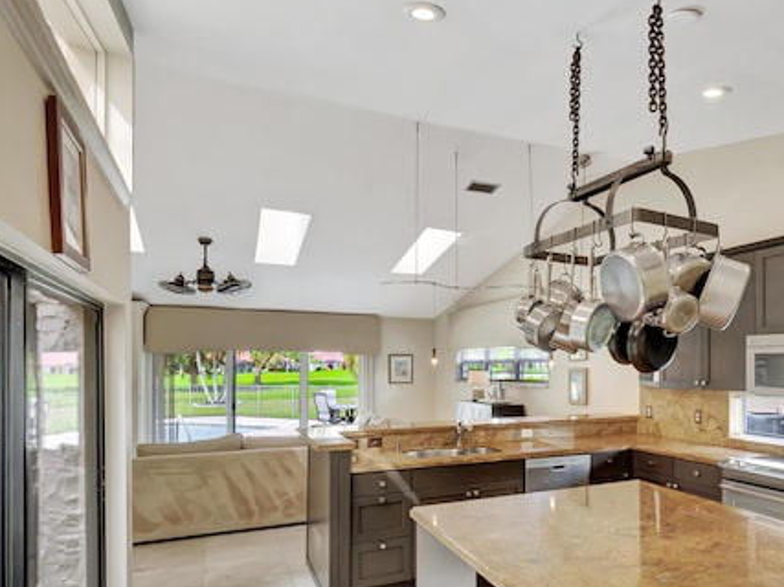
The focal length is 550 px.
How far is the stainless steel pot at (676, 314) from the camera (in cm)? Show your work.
Endpoints: (678, 288), (678, 335)
Physical size ≈ 14.6 cm
Size in the image = 335 − 288 = 47 px
Distance = focal length × physical size ÷ size in the image = 550 × 14.6 ÷ 47 = 170.9 cm
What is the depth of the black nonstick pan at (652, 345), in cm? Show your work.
Endpoints: (626, 345), (679, 345)
Physical size ≈ 18.5 cm
Size in the image = 679 − 626 = 53 px
Distance = focal length × physical size ÷ size in the image = 550 × 18.5 ÷ 53 = 192.0 cm
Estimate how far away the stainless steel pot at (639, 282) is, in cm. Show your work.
Endpoints: (635, 243), (635, 320)
Physical size ≈ 23.7 cm
Size in the image = 320 − 243 = 77 px
Distance = focal length × physical size ÷ size in the image = 550 × 23.7 ÷ 77 = 169.3 cm
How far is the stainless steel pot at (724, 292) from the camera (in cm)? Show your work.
Endpoints: (734, 260), (709, 328)
Physical size ≈ 22.7 cm
Size in the image = √((734 − 709)² + (328 − 260)²) = 72 px
Distance = focal length × physical size ÷ size in the image = 550 × 22.7 ÷ 72 = 173.4 cm
